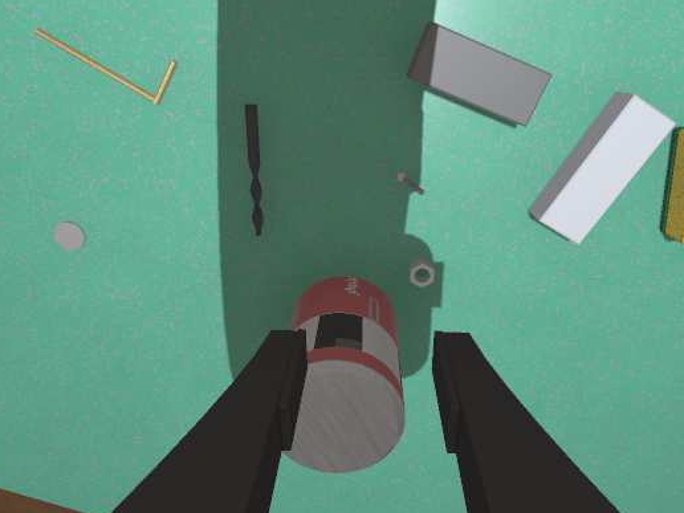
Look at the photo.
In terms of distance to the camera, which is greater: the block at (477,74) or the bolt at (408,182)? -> the bolt
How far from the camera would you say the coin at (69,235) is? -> 13.6 inches
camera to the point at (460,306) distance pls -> 13.9 inches
